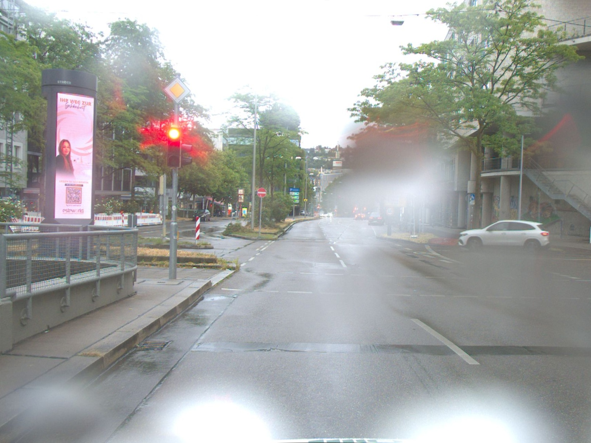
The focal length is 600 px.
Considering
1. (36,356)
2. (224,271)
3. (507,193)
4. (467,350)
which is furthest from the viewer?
(507,193)

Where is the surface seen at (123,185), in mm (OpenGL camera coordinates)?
(-22772, 4574, -80337)

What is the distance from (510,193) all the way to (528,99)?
10908 mm

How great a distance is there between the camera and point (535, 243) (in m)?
28.3

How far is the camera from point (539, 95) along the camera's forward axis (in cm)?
3667

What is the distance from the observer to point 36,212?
44630 millimetres

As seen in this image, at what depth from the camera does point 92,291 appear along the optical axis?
8499 mm

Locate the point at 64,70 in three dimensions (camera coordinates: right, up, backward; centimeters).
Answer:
(-625, 389, -1644)

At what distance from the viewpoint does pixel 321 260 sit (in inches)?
809

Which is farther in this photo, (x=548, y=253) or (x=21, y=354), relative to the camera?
(x=548, y=253)

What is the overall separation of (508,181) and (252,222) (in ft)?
65.2

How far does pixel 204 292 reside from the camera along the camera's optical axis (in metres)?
11.6

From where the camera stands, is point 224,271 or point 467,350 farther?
point 224,271

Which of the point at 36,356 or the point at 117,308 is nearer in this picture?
the point at 36,356

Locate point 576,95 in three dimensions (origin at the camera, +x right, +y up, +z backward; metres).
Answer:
(19.85, 8.47, -41.19)

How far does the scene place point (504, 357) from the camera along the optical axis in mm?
6627

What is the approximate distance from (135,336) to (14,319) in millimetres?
1376

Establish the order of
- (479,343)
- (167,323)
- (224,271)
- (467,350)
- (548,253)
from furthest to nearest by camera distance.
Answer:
1. (548,253)
2. (224,271)
3. (167,323)
4. (479,343)
5. (467,350)

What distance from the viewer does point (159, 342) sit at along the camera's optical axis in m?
7.41

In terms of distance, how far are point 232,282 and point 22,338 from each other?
288 inches

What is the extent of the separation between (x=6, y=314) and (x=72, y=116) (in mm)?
11825

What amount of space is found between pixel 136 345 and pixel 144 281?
4966mm

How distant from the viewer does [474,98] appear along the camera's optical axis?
29.4 meters
